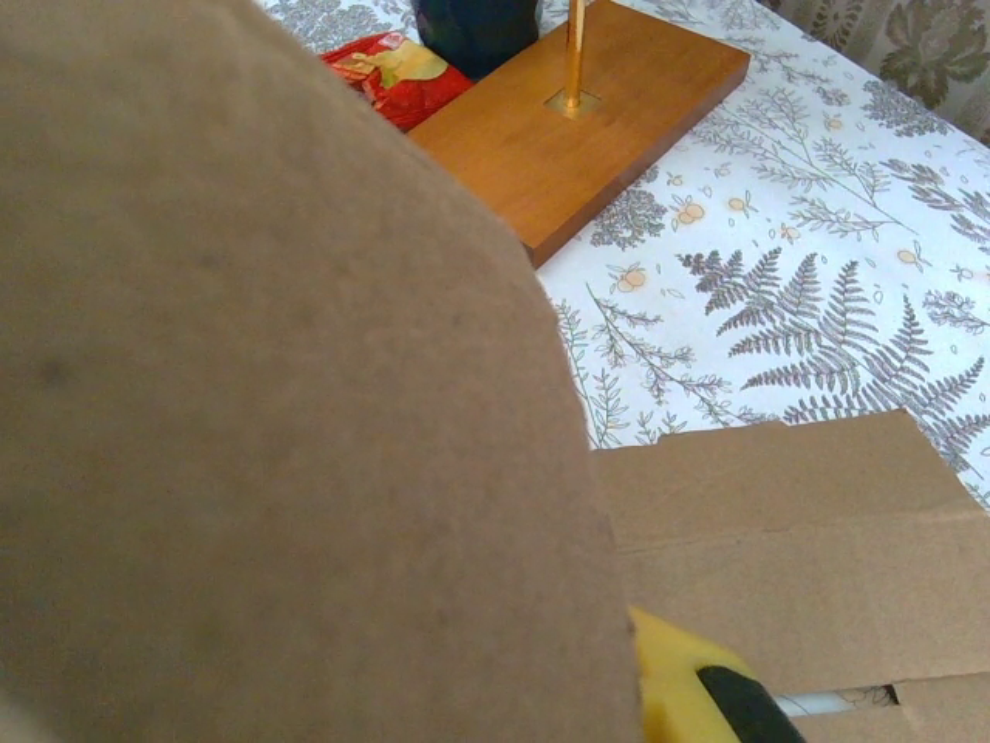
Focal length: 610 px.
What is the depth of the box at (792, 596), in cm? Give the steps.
Real span ≈ 10.3 cm
Endpoints: (792, 427), (792, 692)
Span in the image = 692 - 427 = 265 px
Distance = focal length * real span / span in the image = 610 * 10.3 / 265 = 23.7 cm
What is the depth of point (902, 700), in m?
0.20
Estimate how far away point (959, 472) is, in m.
0.25
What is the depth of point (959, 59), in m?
0.35
